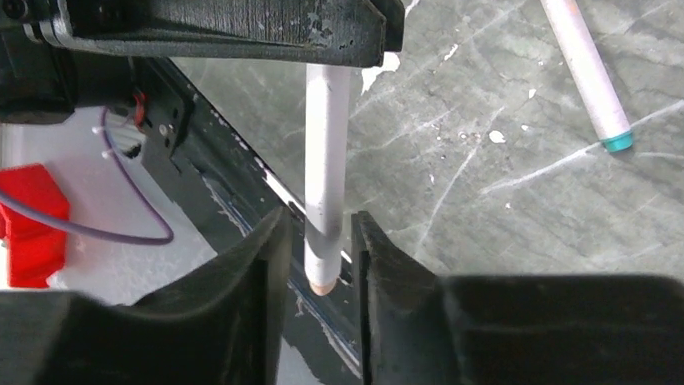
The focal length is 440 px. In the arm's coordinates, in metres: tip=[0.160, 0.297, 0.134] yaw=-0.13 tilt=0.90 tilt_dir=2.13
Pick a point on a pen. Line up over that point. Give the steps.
Pen: pixel (327, 147)
Spot straight below the gripper: (322, 219)
Gap right in the picture ≈ 0.010 m
Gap up in the picture ≈ 0.027 m
Picture right, in the arm's axes = (cos(yaw), sin(yaw)) = (cos(-0.13), sin(-0.13)) = (0.992, -0.130)
Picture up, in the arm's axes = (-sin(yaw), cos(yaw)) = (0.130, 0.992)
Move = gap right × picture right + gap up × picture up = 0.010 × (0.992, -0.130) + 0.027 × (0.130, 0.992) = (0.013, 0.025) m
New position = tip + move = (0.160, 0.297) + (0.013, 0.025) = (0.173, 0.322) m
Distance to move = √(0.013² + 0.025²) = 0.028 m
Lined up to begin with (within 0.02 m)? 0.028 ≥ 0.02, so no
